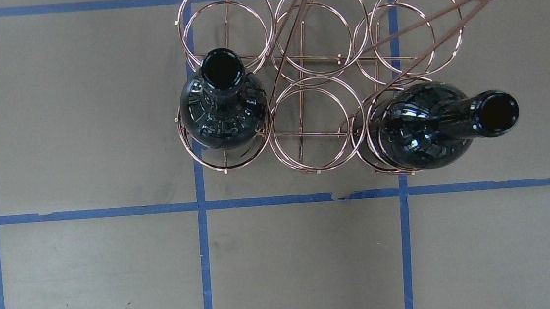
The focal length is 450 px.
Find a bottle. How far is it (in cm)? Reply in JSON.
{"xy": [224, 99], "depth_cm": 29.9}
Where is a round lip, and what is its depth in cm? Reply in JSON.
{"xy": [226, 53], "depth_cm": 27.3}
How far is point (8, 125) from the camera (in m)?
0.53
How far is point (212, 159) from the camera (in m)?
0.53
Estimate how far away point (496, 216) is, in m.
0.54
